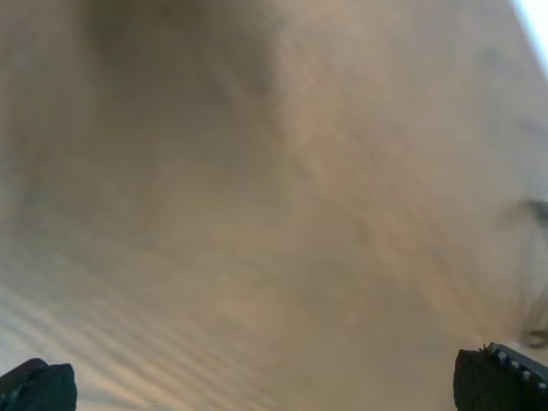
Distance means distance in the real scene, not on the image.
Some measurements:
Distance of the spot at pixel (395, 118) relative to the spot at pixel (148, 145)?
8.9 inches
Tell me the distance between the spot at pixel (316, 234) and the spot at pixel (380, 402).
7.0 inches
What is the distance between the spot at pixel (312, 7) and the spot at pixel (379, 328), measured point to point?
10.6 inches
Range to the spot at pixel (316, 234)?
13.4 inches
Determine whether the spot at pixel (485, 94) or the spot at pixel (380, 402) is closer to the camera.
the spot at pixel (380, 402)
